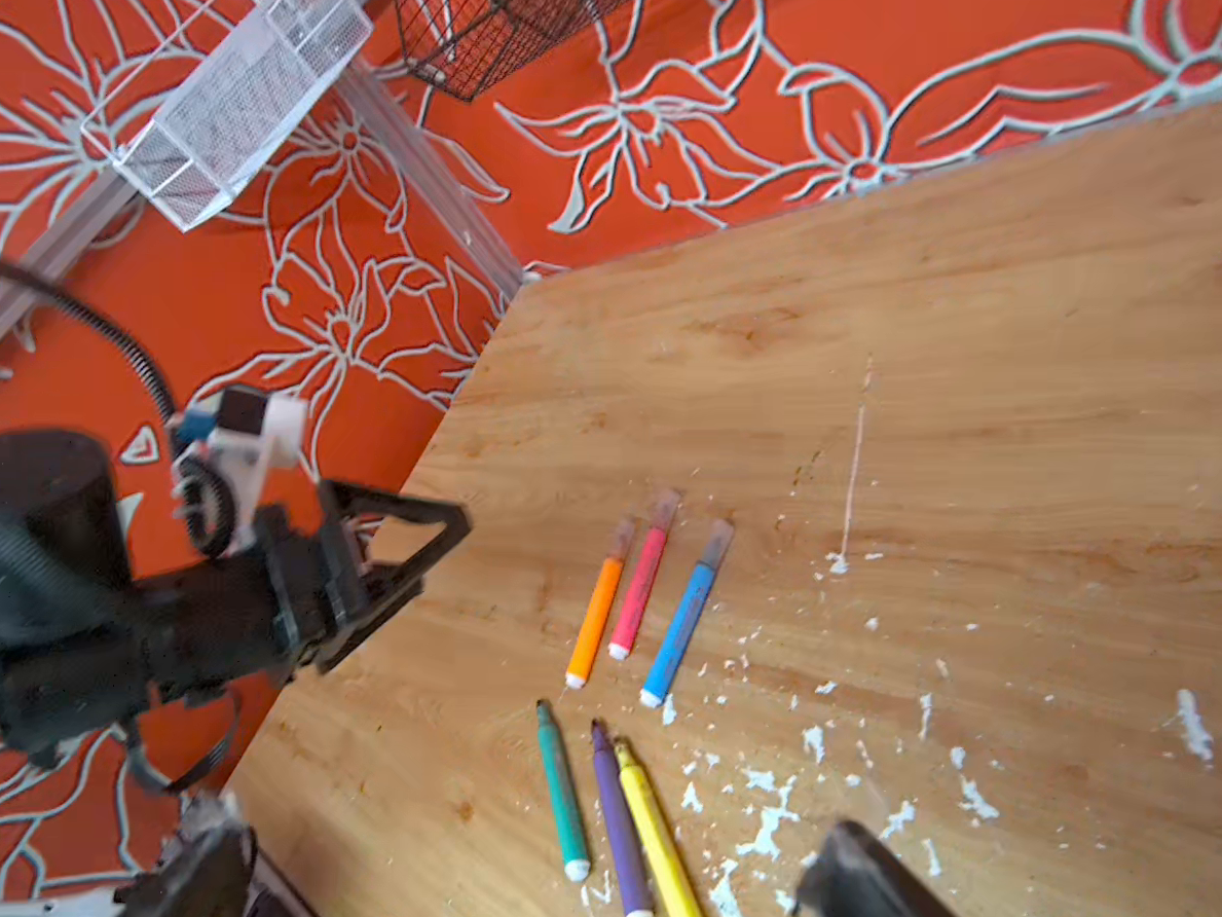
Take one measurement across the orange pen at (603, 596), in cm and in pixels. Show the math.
Actual size: about 13.6 cm
Edges: (574, 687), (629, 519)
Apparent size = sqrt((629 - 574)^2 + (687 - 519)^2) = 177 px
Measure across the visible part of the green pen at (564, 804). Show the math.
Actual size: about 11.8 cm
Edges: (544, 700), (580, 881)
Apparent size = sqrt((580 - 544)^2 + (881 - 700)^2) = 185 px
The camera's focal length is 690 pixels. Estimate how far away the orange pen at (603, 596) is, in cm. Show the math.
Distance from the camera = focal length * actual size / apparent size = 690 * 13.6 / 177 = 53.0 cm
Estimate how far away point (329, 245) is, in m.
0.857
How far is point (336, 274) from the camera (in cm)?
86.2
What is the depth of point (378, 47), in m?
0.823
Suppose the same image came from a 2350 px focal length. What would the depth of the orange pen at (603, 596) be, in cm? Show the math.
Distance from the camera = focal length * actual size / apparent size = 2350 * 13.6 / 177 = 180.6 cm
